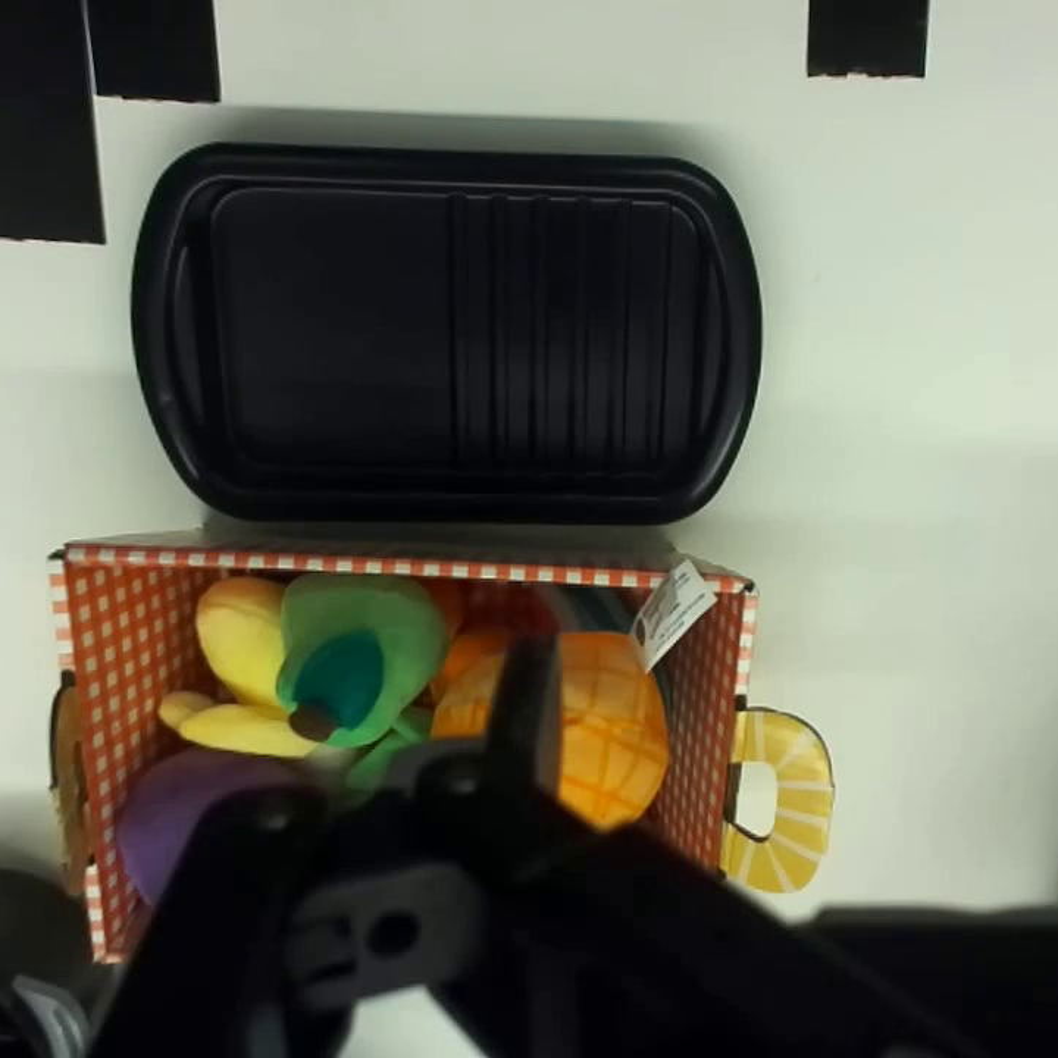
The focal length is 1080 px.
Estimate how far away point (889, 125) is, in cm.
45.3
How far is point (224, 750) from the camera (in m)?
0.447
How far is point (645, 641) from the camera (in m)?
0.409
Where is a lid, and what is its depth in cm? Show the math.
Position in the image: (447, 332)
Edge pixels: (134, 329), (760, 346)
Size in pixels = √((760 − 134)² + (346 − 329)²) = 626 px
True size ≈ 25.8 cm
Distance = focal length × true size ÷ size in pixels = 1080 × 25.8 ÷ 626 = 44.5 cm
